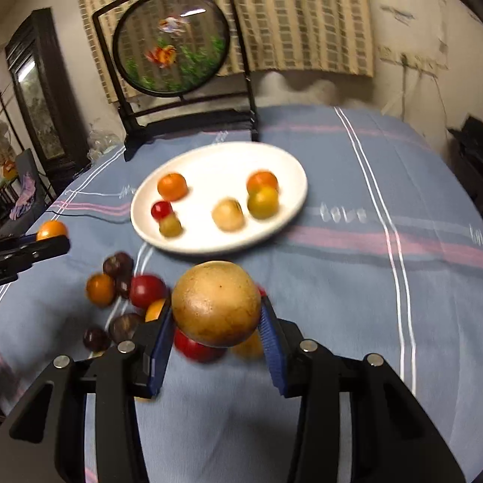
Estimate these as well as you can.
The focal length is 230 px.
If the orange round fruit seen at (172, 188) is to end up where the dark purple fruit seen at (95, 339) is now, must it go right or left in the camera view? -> left
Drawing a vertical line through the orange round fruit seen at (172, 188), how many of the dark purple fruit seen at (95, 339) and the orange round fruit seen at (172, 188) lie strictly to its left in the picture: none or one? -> one
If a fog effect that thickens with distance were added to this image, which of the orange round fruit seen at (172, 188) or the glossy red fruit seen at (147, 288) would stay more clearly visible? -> the glossy red fruit
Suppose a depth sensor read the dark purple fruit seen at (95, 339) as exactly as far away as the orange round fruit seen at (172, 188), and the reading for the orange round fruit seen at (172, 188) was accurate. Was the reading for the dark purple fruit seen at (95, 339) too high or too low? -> too high
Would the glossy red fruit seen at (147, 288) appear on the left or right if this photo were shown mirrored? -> right
